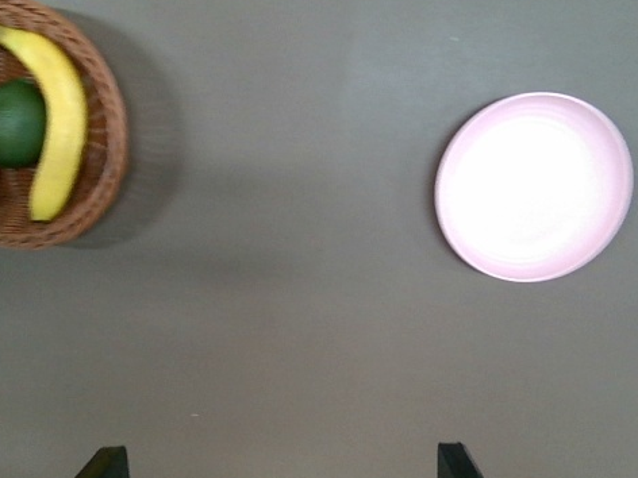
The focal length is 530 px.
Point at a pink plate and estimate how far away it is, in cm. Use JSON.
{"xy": [535, 176], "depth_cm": 54.9}
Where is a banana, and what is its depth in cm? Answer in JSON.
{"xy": [58, 78], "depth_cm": 49.3}
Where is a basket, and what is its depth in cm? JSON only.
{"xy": [7, 226], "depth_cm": 56.7}
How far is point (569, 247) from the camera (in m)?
0.561
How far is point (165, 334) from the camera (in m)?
0.633
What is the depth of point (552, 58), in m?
0.527
